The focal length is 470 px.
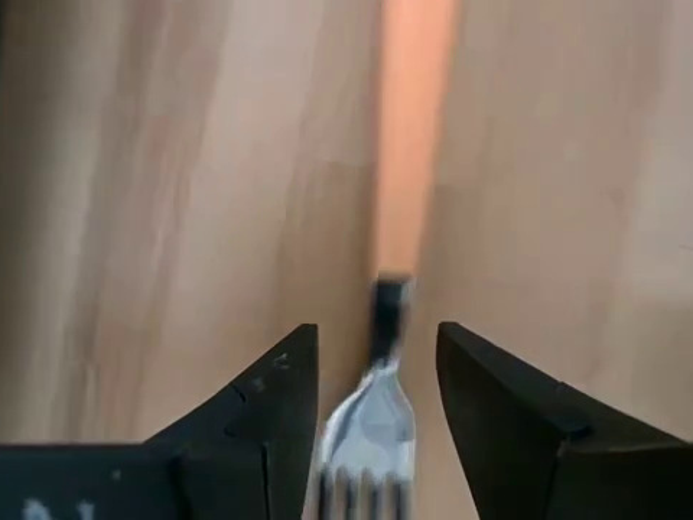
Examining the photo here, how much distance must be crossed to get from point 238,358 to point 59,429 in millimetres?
47

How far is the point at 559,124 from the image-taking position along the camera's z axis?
0.451ft

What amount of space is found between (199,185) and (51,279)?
0.143 ft

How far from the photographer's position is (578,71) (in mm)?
139

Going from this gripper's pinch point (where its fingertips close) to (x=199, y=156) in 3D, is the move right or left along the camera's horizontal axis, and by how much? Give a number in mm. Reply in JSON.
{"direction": "left", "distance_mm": 46}

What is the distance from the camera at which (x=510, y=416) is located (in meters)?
0.069

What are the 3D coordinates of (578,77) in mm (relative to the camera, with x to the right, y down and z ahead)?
(68, -54, 139)

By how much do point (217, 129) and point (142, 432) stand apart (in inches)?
3.17

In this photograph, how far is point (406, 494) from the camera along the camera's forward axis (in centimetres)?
12.7

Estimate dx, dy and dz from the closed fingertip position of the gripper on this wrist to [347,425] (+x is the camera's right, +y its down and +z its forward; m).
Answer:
(-0.007, 0.024, 0.014)

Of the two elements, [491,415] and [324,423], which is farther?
[324,423]

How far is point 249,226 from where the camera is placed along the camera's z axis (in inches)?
4.83

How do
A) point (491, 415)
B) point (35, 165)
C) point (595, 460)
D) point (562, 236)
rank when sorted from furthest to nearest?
1. point (562, 236)
2. point (35, 165)
3. point (491, 415)
4. point (595, 460)

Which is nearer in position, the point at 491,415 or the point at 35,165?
the point at 491,415

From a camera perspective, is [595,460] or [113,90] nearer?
[595,460]

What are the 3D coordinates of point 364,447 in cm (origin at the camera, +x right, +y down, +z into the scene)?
(0.5, 5.0, 12.4)

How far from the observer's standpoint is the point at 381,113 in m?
0.129

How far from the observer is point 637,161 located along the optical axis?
0.463 feet

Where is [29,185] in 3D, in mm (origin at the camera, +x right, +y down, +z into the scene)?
(-79, -19, 113)

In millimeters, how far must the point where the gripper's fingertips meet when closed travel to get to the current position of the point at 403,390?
26

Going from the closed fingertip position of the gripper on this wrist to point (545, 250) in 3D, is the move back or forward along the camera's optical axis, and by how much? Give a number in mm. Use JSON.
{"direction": "forward", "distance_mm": 26}

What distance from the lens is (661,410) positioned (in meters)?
0.140

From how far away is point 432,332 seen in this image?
13.0cm

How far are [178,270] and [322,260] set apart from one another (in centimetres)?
3.8

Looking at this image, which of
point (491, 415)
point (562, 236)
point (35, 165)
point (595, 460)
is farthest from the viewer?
point (562, 236)

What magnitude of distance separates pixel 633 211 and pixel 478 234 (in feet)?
0.163

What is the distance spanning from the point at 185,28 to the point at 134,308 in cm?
7.4
